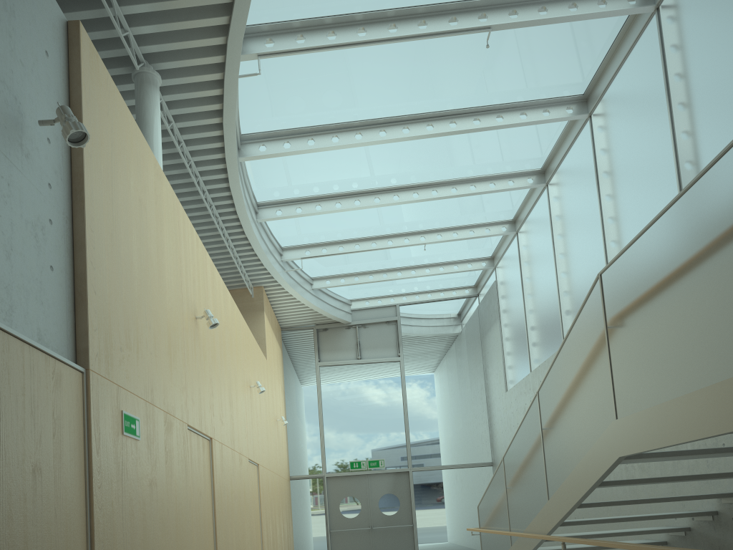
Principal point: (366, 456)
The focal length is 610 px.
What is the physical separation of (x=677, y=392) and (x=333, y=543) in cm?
1118

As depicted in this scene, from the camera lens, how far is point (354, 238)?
10936 millimetres

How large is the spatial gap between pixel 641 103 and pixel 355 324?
337 inches

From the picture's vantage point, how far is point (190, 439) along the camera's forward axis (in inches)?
215

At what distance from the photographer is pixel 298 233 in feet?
34.3

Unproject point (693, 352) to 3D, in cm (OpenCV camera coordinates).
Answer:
(165, -53, 308)

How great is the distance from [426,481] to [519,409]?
10.6 ft

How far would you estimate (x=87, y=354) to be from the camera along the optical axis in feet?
10.9

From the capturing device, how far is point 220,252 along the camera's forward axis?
32.0ft

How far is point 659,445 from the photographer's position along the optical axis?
3.44 metres

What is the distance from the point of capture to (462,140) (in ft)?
27.2

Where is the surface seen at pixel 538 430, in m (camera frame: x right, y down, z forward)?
(1.60, -0.25, 5.64)

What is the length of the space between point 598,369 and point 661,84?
12.5 feet

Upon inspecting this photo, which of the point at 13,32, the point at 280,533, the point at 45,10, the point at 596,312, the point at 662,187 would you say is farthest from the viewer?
the point at 280,533

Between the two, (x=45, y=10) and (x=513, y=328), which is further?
(x=513, y=328)

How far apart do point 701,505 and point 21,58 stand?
20.1ft

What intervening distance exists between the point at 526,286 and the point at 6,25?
30.2 feet

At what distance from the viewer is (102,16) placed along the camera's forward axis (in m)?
4.85

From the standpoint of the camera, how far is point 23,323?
280cm

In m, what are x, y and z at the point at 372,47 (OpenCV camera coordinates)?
(0.06, -4.25, 6.31)

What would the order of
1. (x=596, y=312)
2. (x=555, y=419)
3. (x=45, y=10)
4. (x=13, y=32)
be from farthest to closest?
1. (x=555, y=419)
2. (x=596, y=312)
3. (x=45, y=10)
4. (x=13, y=32)

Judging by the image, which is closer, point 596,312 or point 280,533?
point 596,312

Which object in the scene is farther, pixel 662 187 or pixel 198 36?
pixel 662 187
